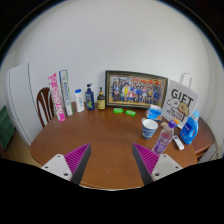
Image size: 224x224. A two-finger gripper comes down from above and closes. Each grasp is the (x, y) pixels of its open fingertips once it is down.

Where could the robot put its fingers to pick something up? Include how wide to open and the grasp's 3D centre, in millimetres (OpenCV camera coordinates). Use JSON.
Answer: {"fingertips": [[141, 129], [155, 132]], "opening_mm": 90, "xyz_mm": [207, 112, 463]}

